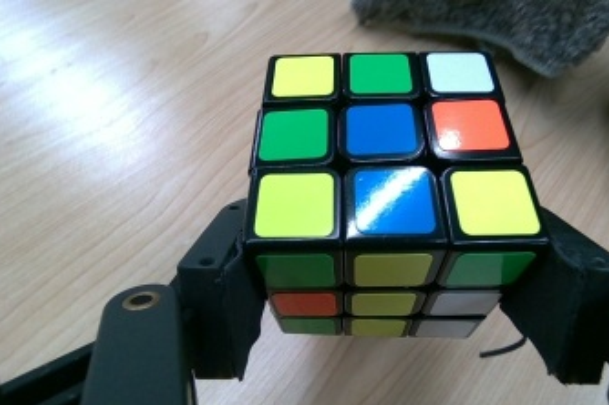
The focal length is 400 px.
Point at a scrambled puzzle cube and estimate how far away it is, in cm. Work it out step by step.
Location: (396, 232)
Endpoints: (248, 195), (535, 195)
Span in pixels = 535 - 248 = 287 px
Physical span: about 5.0 cm
Depth = focal length * physical span / span in pixels = 400 * 5.0 / 287 = 7.0 cm
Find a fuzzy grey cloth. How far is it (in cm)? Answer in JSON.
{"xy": [551, 31], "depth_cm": 20.3}
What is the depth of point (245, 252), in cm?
6.8
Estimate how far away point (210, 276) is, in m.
0.063
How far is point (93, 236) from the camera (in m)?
0.183
